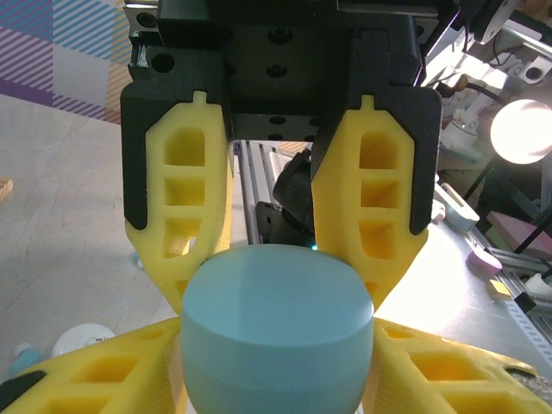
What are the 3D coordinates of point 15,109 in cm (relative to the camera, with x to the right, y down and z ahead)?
(-38.6, -14.8, 50.7)

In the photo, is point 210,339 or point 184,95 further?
point 184,95

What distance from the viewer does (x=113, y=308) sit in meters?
0.330

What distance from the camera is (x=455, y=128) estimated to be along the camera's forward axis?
49.44 inches

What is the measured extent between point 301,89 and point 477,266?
0.680 m

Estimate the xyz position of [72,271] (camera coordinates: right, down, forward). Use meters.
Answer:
(-0.203, 0.065, 0.344)

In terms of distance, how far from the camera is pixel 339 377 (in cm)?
6.1

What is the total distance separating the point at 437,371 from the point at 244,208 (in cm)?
47.3

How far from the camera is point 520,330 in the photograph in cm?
55.6

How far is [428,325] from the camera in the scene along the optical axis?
0.483 metres

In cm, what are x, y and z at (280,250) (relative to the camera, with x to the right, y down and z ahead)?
(0.3, 1.1, 9.0)

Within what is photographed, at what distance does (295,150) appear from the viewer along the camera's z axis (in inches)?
29.61

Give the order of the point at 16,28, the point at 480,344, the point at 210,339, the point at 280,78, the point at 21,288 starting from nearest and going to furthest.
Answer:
1. the point at 210,339
2. the point at 280,78
3. the point at 21,288
4. the point at 480,344
5. the point at 16,28

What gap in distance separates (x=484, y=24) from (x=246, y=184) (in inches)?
15.27

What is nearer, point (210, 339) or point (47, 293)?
point (210, 339)

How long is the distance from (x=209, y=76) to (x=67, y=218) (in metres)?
0.377

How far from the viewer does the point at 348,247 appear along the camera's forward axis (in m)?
0.092

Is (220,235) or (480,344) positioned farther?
(480,344)

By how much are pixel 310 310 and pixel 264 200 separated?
0.505m

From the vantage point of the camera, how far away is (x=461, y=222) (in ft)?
2.463

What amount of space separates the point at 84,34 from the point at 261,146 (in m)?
0.368

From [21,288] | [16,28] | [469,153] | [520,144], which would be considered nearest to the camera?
[21,288]

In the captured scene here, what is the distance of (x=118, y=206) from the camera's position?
43.5cm
